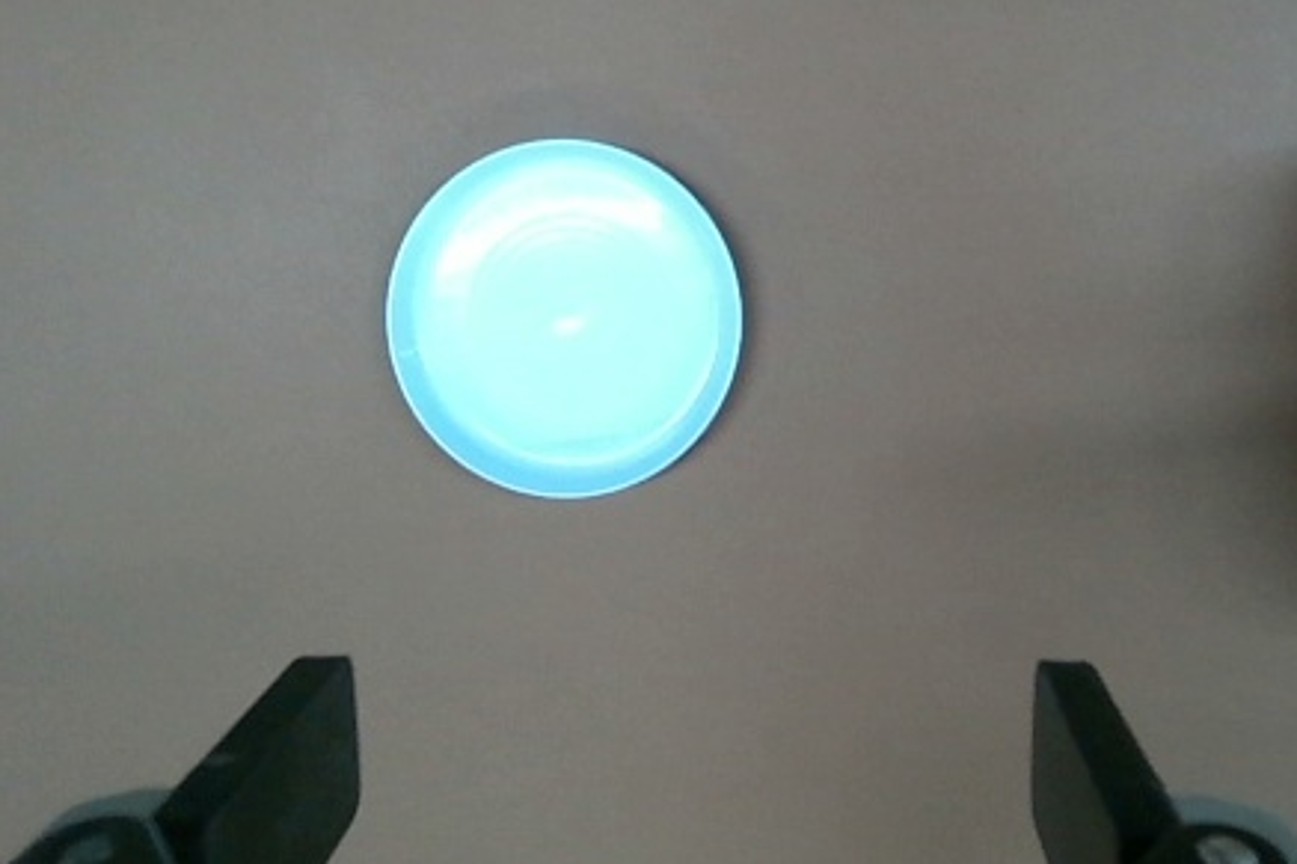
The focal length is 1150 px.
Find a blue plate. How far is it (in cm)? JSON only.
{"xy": [565, 316], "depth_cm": 60.5}
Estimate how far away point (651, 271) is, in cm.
60.1
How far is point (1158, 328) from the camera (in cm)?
59.6
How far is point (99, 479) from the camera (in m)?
0.63
